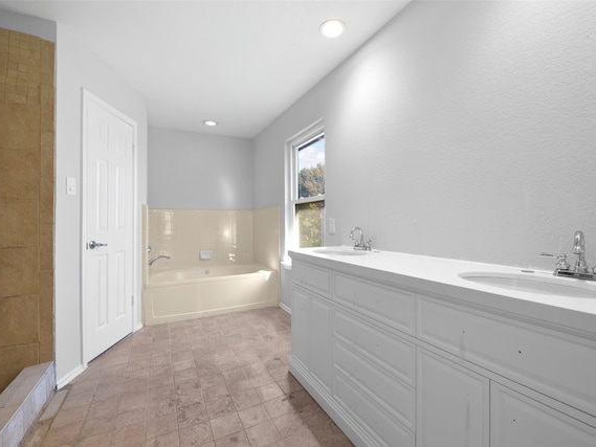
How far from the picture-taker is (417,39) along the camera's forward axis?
5.82ft

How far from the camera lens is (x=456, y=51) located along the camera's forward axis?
1.54 meters

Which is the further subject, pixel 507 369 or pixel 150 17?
pixel 150 17

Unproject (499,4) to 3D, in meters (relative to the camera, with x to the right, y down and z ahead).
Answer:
(0.97, -1.05, 1.35)

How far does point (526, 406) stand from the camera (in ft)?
2.55

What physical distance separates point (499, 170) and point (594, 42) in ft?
1.79

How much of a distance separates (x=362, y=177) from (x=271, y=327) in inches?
74.2

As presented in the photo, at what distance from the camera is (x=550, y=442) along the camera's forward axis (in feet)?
2.39

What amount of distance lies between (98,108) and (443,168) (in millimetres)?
2758

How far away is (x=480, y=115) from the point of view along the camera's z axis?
1432 millimetres

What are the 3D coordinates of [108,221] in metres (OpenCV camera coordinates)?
(-1.68, -0.02, 2.63)

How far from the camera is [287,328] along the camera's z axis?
3071 millimetres

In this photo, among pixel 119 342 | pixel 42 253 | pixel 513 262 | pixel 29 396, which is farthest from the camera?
pixel 119 342

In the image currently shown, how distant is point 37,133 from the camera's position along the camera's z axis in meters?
1.96

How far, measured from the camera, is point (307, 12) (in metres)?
1.91

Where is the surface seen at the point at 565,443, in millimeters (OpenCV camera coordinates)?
(675, 555, 701)

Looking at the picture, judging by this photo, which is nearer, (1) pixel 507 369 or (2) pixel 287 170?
(1) pixel 507 369

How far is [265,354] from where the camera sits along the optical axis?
2.49 metres

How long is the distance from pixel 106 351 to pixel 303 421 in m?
1.97

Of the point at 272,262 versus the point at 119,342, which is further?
the point at 272,262

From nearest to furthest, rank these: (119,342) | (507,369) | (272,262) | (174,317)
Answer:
(507,369) → (119,342) → (174,317) → (272,262)

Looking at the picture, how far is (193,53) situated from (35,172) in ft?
4.76

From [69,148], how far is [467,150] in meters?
2.64
